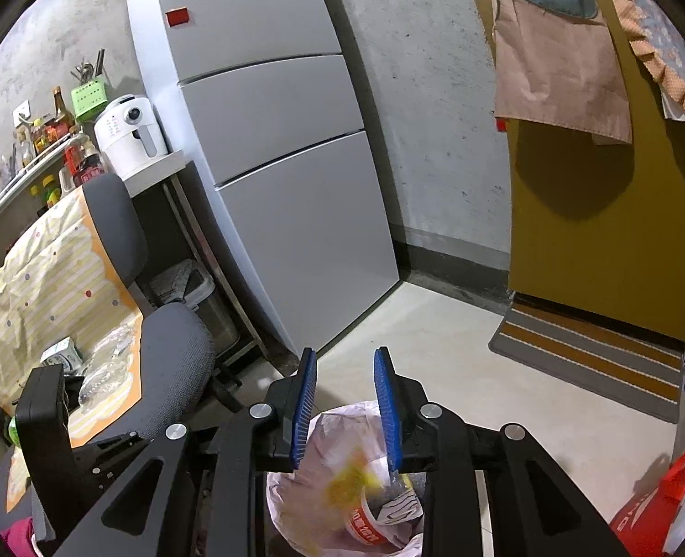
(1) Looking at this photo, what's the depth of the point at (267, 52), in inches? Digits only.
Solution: 20.7
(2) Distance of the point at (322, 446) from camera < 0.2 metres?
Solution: no
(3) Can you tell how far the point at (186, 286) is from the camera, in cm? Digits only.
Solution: 80.4
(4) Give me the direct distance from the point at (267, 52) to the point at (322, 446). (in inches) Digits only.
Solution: 34.4
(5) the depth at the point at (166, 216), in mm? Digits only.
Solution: 950
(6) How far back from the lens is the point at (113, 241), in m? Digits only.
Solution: 0.462
